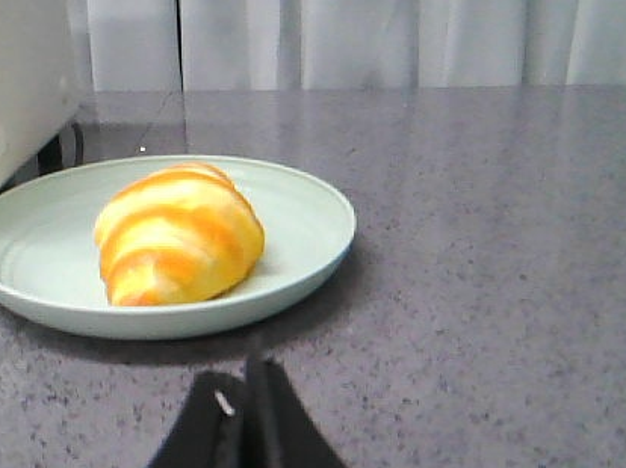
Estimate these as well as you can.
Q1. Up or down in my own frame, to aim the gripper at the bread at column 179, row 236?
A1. down

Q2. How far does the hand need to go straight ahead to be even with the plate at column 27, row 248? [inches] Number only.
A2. 10.5

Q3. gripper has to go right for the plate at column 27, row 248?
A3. No.

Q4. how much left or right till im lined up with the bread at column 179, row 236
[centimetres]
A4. left 2.6

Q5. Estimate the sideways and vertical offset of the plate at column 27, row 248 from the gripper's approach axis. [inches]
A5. left 4.4, down 3.2

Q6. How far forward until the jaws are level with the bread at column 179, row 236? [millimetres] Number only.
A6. 210

